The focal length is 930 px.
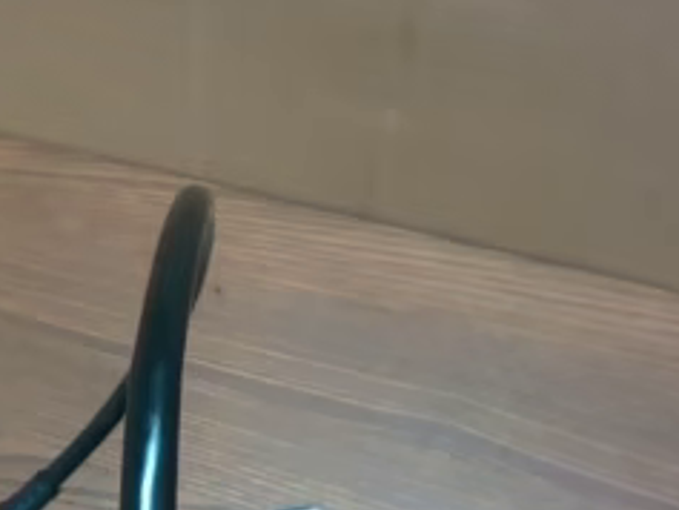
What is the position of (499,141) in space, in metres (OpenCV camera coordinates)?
(0.104, -0.076, 0.656)

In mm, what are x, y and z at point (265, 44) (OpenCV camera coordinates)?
(-52, -143, 633)

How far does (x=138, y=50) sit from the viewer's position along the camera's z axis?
66.2 cm

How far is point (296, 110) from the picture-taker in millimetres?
677

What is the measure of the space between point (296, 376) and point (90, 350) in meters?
0.151

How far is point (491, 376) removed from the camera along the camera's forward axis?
2.226 ft

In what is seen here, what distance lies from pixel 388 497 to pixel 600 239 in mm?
244

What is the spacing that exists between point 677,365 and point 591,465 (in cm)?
10.5

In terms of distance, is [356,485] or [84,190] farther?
[84,190]

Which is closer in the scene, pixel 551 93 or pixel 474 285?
pixel 551 93

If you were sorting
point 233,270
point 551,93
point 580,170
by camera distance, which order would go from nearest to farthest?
point 551,93, point 580,170, point 233,270

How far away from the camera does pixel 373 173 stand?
0.709 metres

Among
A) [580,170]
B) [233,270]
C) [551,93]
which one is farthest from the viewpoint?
[233,270]

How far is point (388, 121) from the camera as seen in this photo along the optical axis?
2.181ft

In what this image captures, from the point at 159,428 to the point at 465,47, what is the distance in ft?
1.752

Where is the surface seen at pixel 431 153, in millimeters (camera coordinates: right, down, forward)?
(61, -72, 679)

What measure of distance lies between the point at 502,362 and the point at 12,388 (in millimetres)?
349

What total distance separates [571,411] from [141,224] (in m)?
0.344

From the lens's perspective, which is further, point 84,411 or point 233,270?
point 233,270

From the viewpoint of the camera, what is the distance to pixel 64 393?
0.641 metres

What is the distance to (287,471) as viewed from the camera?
625 mm

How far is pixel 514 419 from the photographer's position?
661mm

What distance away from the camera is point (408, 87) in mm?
636
